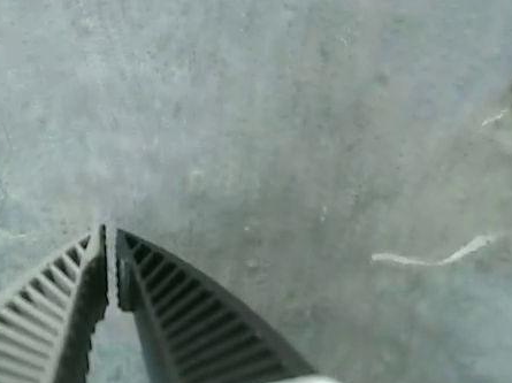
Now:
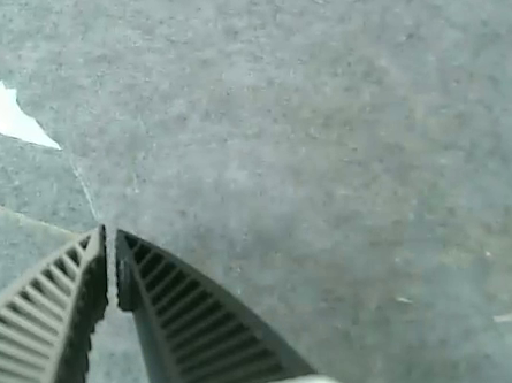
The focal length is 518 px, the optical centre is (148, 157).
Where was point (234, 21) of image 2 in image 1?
[85, 19]
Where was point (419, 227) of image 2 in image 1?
[264, 195]
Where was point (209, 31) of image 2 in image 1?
[62, 31]
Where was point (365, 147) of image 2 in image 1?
[213, 128]
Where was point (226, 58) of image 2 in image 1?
[80, 56]
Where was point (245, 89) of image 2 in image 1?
[100, 85]
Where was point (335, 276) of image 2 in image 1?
[192, 251]
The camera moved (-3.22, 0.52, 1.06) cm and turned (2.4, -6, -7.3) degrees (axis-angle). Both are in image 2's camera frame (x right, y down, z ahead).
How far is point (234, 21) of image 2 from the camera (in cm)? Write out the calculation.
Same point in image 1: (85, 19)
Lens distortion: small
With the camera's turn undone = (85, 19) rotated by (-2.4, 6, 7.3) degrees = (156, 39)
Shift in x = 156 - 234 = -78 px
Pixels from centre = 156 - 148 = 8 px
Depth = (focal length · move right - pixels from centre · move ahead) / shift = (518 · (-3.22) - 8 · 1.06) / (-78) = (-1667.96 - 8.48) / (-78) = -1676.44 / (-78) = 21.5 cm
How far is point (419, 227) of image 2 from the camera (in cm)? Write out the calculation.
Same point in image 1: (264, 195)
Lens distortion: small
With the camera's turn undone = (264, 195) rotated by (-2.4, 6, 7.3) degrees = (316, 237)
Shift in x = 316 - 419 = -103 px
Pixels from centre = 316 - 148 = 168 px
Depth = (focal length · move right - pixels from centre · move ahead) / shift = (518 · (-3.22) - 168 · 1.06) / (-103) = (-1667.96 - 178.08) / (-103) = -1846.04 / (-103) = 17.9 cm
